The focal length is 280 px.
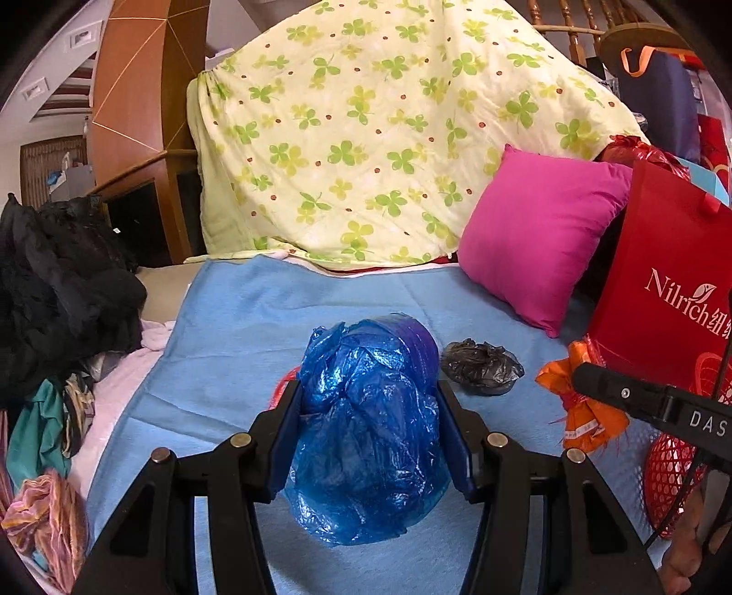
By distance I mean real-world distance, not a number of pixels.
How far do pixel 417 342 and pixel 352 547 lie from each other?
0.213 meters

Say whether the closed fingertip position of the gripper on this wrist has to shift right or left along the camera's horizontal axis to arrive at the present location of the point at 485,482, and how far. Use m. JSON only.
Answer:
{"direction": "right", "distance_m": 0.033}

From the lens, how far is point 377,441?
81mm

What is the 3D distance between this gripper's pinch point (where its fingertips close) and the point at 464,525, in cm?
19.4

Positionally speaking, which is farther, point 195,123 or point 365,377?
point 195,123

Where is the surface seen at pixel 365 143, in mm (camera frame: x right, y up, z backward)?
(4, 571, -814)

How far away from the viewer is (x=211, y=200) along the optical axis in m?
0.850

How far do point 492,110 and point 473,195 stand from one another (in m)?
0.281

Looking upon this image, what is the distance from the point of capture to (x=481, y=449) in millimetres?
71

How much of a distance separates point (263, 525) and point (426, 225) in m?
0.847

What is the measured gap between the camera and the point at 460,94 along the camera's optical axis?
0.586 meters

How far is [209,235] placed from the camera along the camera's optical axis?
908 mm

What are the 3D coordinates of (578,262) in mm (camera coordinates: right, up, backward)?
(366, 89, -370)

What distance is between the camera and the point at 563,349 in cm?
38.4

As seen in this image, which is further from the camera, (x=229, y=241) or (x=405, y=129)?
(x=229, y=241)

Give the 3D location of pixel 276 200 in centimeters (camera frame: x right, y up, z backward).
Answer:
(-26.5, 33.9, -76.2)

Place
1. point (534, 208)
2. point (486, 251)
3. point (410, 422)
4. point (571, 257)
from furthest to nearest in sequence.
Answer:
point (486, 251), point (534, 208), point (571, 257), point (410, 422)

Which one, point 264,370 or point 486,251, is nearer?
point 264,370

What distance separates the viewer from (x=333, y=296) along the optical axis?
2.029 feet

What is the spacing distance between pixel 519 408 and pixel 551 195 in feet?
1.258

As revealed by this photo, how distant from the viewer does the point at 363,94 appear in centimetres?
73.7

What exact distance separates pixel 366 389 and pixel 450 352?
278 mm

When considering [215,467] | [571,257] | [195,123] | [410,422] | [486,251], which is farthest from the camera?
[195,123]

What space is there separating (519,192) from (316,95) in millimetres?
734

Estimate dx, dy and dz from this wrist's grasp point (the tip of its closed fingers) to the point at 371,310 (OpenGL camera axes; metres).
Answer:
(0.013, 0.042, -0.412)

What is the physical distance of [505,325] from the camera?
18.16 inches

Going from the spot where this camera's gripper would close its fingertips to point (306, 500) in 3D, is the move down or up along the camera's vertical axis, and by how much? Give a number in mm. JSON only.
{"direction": "down", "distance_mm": 31}
